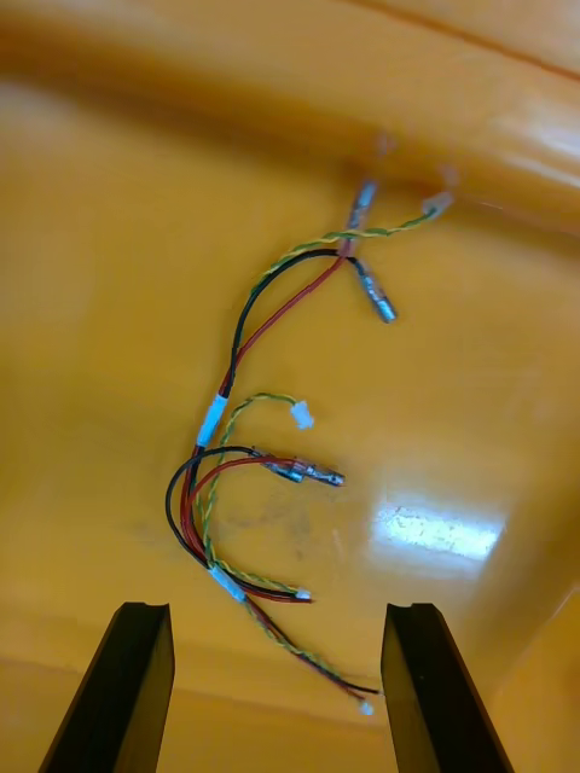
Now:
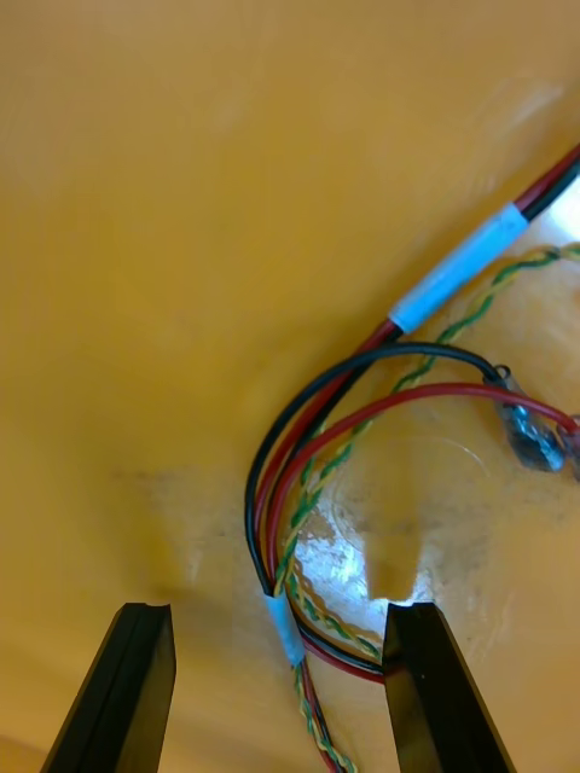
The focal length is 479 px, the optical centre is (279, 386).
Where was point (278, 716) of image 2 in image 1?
[257, 634]
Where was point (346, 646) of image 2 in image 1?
[266, 586]
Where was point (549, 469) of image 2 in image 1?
[298, 481]
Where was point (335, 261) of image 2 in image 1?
[168, 426]
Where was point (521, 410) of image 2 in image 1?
[271, 460]
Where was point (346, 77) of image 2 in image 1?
[140, 370]
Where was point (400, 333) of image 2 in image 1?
[204, 447]
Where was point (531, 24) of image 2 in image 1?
[193, 335]
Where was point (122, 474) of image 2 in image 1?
[125, 529]
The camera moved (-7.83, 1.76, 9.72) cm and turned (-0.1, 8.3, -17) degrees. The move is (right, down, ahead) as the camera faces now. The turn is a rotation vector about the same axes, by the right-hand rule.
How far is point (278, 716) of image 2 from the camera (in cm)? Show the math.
Same point in image 1: (257, 634)
Lens distortion: too large to triangulate
Estimated depth: about 12.7 cm
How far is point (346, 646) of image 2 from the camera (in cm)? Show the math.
Same point in image 1: (266, 586)
Lens distortion: small
With the camera's turn undone = (266, 586) rotated by (0.1, -8.3, 17) degrees = (137, 567)
Shift in x = 137 - 346 = -209 px
Pixels from centre = 137 - 279 = -142 px
Depth = (focal length * move right - pixels from centre * move ahead) / shift = (479 * (-7.83) - (-142) * 9.72) / (-209) = (-3750.57 - (-1380.24)) / (-209) = -2370.33 / (-209) = 11.3 cm
